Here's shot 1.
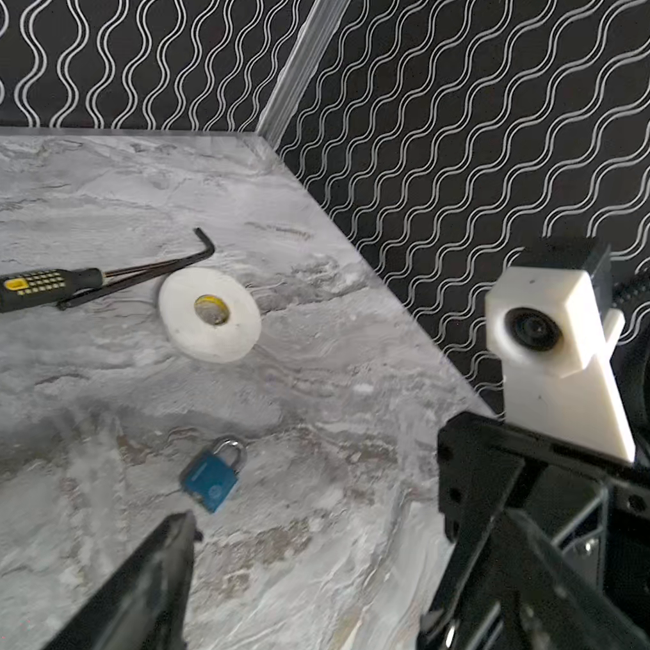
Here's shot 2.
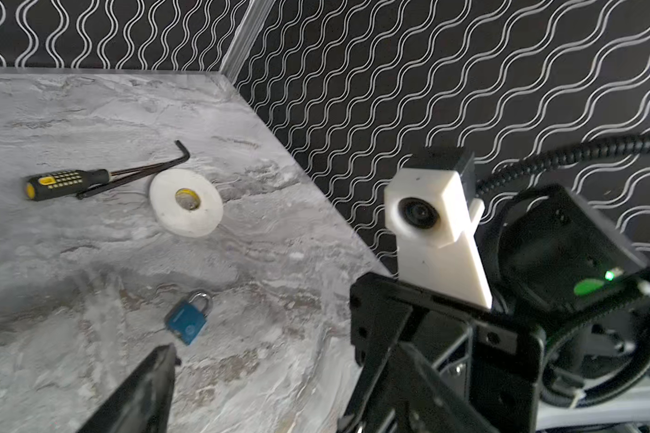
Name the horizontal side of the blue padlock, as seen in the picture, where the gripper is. Right.
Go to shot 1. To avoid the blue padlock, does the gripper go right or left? Right.
